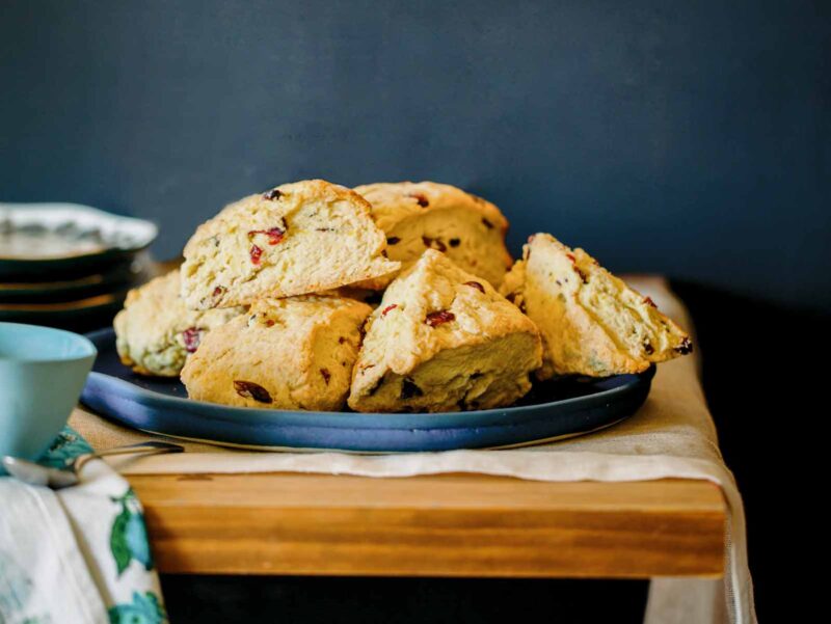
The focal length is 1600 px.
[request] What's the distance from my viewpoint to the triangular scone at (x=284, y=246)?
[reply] ~81.2 cm
